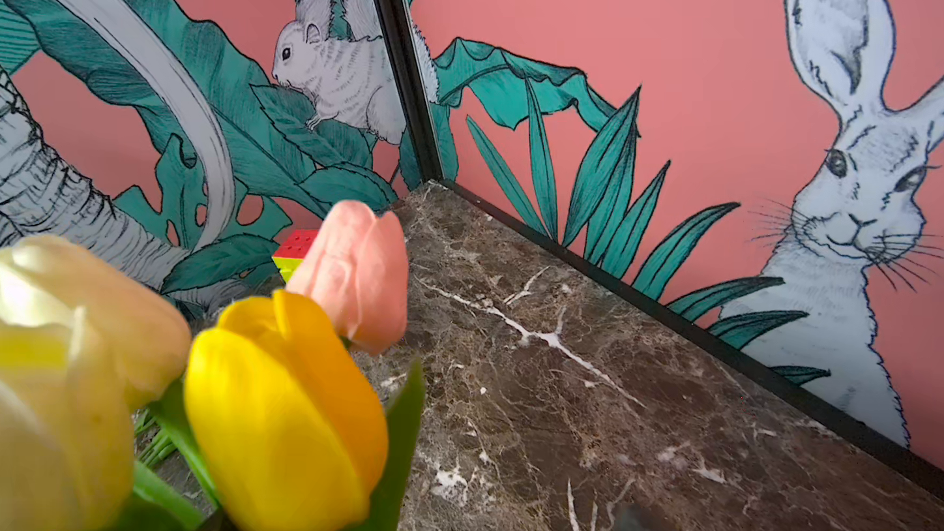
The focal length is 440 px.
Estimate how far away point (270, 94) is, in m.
0.580
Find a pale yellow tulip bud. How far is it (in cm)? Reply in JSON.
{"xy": [42, 277], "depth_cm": 8.9}
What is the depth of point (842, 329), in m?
0.320
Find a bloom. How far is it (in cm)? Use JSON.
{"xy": [355, 267], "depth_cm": 11.6}
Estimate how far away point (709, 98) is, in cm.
32.4
